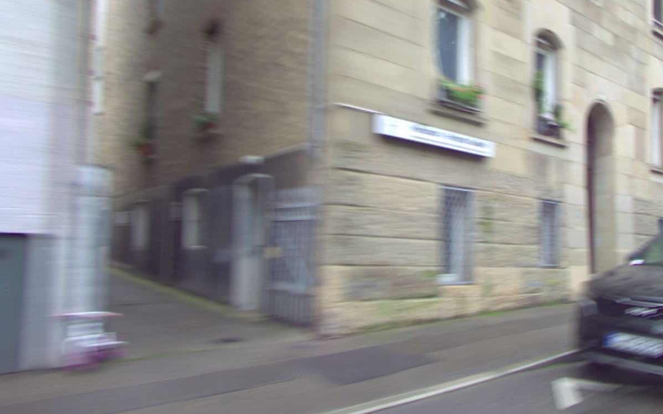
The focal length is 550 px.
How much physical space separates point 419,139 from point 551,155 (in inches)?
136

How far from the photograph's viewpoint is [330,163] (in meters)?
7.50

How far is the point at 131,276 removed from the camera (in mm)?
14061

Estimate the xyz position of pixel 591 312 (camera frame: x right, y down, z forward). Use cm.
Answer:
(271, 105, 543)

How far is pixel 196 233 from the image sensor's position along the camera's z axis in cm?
1193

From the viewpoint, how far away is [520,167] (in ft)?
31.5

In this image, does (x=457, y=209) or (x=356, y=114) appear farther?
(x=457, y=209)

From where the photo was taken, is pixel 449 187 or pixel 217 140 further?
pixel 217 140

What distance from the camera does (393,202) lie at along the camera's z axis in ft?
25.6

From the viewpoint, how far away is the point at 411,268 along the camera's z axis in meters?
7.83

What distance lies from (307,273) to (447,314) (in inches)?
88.8

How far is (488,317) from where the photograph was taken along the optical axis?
8.13 metres

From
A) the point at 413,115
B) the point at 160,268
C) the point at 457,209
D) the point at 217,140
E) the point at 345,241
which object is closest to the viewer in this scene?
the point at 345,241

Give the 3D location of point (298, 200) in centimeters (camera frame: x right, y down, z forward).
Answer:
(-45, -9, 805)

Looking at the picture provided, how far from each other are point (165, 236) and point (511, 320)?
812cm

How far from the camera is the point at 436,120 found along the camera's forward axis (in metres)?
8.48

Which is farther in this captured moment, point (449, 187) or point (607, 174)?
point (607, 174)

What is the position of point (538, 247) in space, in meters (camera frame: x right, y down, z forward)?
(3.78, 0.70, 9.64)

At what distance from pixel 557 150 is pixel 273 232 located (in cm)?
572

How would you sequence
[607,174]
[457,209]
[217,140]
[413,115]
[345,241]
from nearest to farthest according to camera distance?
1. [345,241]
2. [413,115]
3. [457,209]
4. [217,140]
5. [607,174]

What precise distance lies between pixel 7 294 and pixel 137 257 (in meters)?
9.43

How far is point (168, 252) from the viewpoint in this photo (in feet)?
42.0

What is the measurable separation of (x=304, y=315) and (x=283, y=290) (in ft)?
2.33
